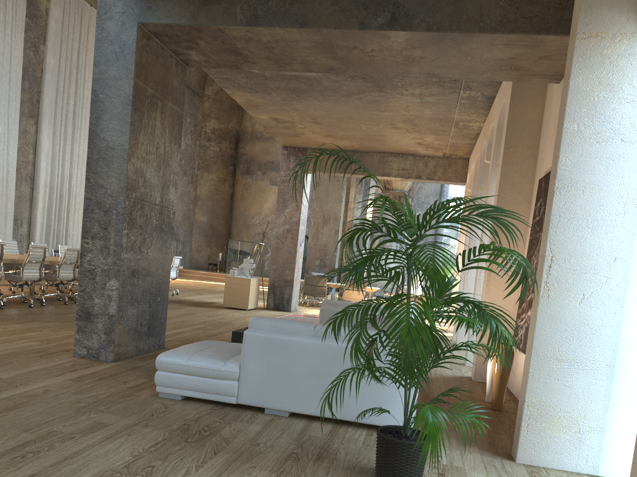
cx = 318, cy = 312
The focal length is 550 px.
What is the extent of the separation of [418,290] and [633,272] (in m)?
15.0

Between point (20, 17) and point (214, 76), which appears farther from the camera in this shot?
point (20, 17)

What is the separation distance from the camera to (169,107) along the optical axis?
594 cm

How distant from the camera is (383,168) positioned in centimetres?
1237

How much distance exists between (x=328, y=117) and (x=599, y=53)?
6965mm

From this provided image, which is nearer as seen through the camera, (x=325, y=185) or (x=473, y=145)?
(x=473, y=145)

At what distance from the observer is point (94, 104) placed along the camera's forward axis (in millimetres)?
5286

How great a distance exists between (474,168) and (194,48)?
6.27 metres

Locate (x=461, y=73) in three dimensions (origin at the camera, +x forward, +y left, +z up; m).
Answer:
(5.56, -1.45, 2.43)

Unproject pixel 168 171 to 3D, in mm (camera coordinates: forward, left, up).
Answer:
(6089, 1673, 1575)

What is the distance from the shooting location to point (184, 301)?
42.3 feet

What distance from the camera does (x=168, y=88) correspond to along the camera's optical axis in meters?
5.86

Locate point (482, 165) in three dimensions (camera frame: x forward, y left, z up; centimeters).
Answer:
(928, -278, 249)

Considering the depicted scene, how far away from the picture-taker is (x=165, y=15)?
5101mm

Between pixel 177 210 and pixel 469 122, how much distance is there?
18.9 metres

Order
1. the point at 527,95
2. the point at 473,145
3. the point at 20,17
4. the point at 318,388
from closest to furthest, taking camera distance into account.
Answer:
the point at 318,388, the point at 527,95, the point at 473,145, the point at 20,17

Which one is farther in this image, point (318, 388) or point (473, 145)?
point (473, 145)

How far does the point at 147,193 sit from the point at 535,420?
14.1ft

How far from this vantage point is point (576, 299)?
3520mm

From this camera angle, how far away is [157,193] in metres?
5.91

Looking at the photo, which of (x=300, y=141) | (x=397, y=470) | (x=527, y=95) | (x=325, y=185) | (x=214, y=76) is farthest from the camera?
(x=325, y=185)

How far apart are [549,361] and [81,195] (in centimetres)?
1785

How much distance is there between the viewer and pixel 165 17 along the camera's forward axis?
201 inches
